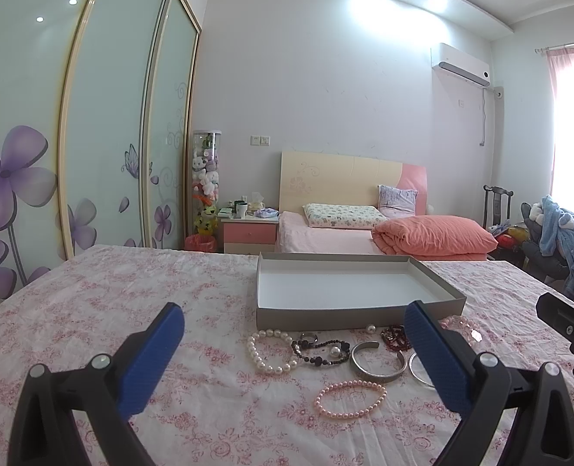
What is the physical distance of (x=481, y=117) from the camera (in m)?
2.345

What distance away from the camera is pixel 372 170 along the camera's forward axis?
2374 millimetres

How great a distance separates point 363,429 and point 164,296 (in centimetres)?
33.4

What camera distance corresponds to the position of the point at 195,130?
208.5 cm

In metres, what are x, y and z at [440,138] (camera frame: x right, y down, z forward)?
(1.648, -1.024, 2.396)

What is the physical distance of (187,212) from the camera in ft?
7.847

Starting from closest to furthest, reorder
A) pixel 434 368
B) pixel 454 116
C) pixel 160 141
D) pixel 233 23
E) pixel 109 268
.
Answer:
pixel 434 368 → pixel 109 268 → pixel 160 141 → pixel 233 23 → pixel 454 116

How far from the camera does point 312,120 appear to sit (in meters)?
2.290

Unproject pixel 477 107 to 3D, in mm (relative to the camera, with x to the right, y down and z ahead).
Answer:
(2251, -1500, 2309)

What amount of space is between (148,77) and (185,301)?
158.0 cm

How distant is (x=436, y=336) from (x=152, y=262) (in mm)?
539

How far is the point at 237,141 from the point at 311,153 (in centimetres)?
68.1

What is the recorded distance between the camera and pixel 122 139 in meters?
1.185

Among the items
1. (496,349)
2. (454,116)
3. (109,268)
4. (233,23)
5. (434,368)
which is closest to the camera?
(434,368)

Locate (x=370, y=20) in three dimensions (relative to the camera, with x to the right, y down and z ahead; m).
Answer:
(0.842, -2.209, 2.014)

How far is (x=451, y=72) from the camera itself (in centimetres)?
215.3

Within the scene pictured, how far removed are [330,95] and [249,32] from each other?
3.350 ft

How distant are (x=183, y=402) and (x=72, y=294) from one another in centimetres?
30.1

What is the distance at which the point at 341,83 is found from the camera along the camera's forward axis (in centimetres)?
220.6

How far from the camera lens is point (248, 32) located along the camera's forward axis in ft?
6.579

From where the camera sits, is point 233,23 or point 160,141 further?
point 233,23

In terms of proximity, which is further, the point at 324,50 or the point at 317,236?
the point at 324,50

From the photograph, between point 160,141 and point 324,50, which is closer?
point 160,141
